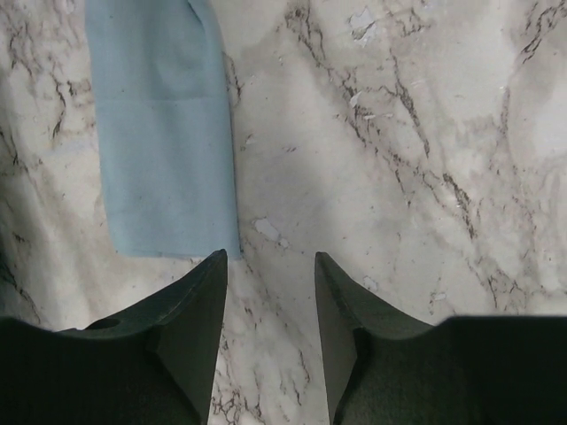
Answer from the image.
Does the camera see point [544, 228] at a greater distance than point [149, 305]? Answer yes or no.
Yes
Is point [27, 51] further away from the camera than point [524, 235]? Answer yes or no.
Yes
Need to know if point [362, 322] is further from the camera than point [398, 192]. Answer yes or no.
No
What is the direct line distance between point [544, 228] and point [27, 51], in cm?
roughly 25 cm
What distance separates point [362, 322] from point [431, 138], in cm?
Approximately 10 cm.
